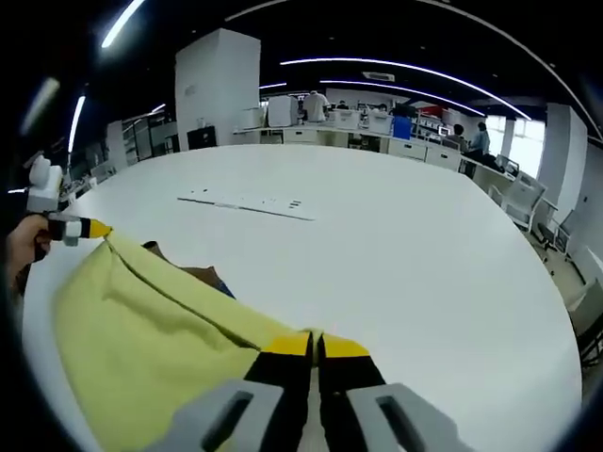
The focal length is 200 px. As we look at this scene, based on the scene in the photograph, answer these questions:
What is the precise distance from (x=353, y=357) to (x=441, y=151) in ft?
7.197

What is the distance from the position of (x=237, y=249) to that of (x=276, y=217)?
0.253 feet

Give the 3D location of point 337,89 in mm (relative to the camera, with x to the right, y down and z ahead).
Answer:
(783, -4601, 4683)

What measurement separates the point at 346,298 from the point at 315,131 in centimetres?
213.3

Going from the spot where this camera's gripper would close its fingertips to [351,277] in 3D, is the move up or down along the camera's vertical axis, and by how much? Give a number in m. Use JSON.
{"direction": "up", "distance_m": 0.024}

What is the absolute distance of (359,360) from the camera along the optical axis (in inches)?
3.07

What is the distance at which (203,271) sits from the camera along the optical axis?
0.542ft

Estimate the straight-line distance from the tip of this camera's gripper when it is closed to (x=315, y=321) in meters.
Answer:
0.012

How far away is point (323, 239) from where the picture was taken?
21.9 cm

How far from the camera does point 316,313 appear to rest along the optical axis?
0.466ft

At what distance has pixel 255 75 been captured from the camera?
2.275 meters

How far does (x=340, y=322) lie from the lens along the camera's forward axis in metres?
0.135

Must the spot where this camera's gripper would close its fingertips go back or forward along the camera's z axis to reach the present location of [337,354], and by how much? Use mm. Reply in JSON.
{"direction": "back", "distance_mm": 44}

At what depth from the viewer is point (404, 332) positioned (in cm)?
12.4

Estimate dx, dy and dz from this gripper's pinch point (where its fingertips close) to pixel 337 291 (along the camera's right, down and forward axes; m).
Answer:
(0.010, -0.014, 0.032)

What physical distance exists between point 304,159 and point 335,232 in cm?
38.9

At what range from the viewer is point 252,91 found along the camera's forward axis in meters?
2.390

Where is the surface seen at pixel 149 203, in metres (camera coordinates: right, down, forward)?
(-0.357, -0.084, 0.323)

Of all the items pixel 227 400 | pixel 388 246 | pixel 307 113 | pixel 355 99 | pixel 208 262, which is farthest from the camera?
pixel 355 99

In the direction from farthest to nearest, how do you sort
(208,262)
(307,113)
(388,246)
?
1. (307,113)
2. (388,246)
3. (208,262)

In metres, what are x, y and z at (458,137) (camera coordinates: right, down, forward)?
(2.904, -2.084, 2.728)

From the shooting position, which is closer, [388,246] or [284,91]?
[388,246]

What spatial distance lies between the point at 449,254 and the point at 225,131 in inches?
112.70

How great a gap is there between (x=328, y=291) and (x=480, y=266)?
194 mm

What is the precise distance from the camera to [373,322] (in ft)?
0.440

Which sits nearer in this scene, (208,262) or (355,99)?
(208,262)

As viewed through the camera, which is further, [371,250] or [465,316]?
[371,250]
